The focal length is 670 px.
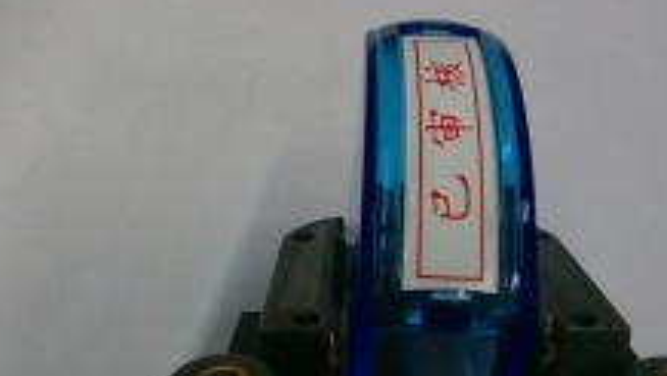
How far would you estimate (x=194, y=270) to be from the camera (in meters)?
0.131

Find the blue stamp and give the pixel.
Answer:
[442, 246]

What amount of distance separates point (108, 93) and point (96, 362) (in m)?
0.066

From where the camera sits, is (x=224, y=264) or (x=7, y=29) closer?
(x=224, y=264)

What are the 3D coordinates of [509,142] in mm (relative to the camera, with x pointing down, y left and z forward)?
(-5, -18, 69)

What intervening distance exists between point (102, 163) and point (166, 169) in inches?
0.54

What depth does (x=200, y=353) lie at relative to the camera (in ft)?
0.397

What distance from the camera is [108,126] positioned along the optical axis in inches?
5.94

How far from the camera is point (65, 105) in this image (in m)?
0.153

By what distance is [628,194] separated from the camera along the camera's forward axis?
153 millimetres

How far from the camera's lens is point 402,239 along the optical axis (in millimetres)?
63

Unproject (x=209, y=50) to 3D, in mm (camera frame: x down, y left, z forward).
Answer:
(-33, 30, 167)

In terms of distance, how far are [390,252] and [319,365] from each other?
0.019m

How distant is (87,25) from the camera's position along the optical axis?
0.168 meters

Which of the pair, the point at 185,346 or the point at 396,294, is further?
the point at 185,346

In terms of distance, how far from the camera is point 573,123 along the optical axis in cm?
16.4

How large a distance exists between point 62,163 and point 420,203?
10.3 centimetres

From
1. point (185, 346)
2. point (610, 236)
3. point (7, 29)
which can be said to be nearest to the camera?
point (185, 346)
